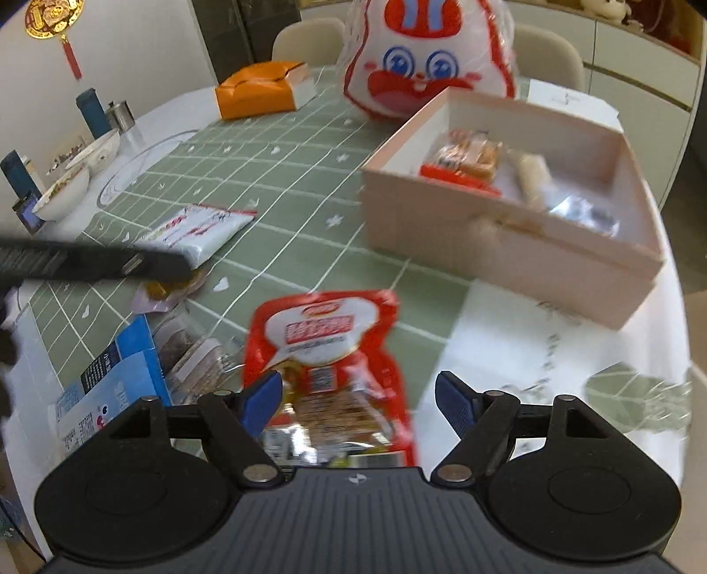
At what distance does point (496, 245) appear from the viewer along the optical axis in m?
0.18

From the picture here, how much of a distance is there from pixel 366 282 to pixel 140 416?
174 mm

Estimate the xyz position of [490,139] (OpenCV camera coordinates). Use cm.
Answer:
(13.9, -16.5, 29.9)

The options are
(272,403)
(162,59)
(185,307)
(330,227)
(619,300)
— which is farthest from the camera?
(162,59)

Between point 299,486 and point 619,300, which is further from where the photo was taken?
point 619,300

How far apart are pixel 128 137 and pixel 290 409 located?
0.99 meters

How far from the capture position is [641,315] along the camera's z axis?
0.553 feet

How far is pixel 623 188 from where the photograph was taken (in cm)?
21.0

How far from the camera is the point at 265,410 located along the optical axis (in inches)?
4.18

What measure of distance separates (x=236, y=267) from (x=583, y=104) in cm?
52.4

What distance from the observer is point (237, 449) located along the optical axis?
0.06m

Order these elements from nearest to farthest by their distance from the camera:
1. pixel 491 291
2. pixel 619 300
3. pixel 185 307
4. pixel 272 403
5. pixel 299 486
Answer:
pixel 299 486, pixel 272 403, pixel 619 300, pixel 491 291, pixel 185 307

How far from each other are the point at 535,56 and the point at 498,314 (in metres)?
0.72

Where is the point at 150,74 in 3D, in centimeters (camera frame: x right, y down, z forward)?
(-120.5, -129.6, 130.6)

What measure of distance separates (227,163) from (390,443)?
38.8 centimetres

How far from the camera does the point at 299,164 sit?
347 millimetres

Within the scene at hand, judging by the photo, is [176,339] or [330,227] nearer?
[176,339]

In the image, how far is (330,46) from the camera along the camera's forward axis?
3.443 feet

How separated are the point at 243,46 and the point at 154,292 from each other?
6.180ft

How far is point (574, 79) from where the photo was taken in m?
0.49

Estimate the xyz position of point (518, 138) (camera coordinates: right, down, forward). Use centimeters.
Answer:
(16.5, -16.4, 28.3)

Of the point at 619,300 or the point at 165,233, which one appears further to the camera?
the point at 165,233

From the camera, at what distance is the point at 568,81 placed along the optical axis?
50.4cm
